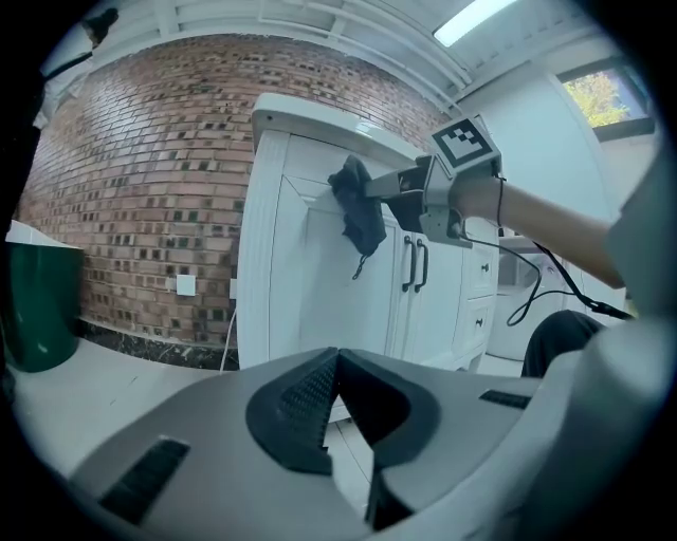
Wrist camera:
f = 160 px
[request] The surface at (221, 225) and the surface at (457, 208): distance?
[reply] The distance is about 778 millimeters.
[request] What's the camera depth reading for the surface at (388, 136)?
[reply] It's 268 millimeters away.
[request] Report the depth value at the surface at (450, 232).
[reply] 160 millimeters.
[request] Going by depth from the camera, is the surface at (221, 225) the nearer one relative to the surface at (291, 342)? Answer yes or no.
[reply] No.
